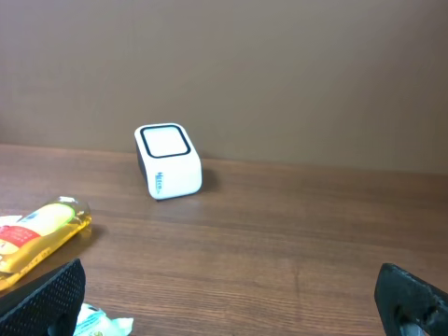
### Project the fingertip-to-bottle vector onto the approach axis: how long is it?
6.4 inches

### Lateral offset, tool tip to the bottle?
9.0 inches to the left

